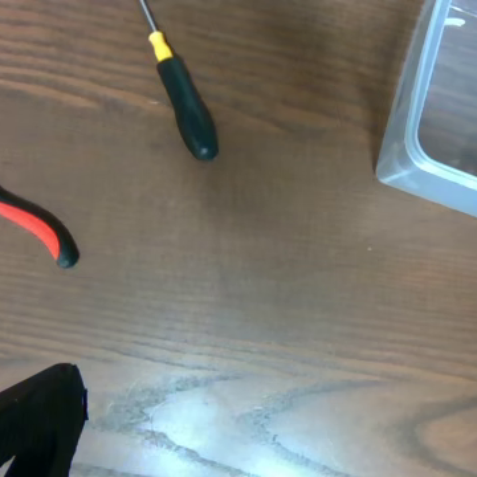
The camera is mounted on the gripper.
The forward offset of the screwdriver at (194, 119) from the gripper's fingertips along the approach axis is 24.1 cm.
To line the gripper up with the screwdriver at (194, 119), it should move 7.2 cm left and 1.5 cm up.
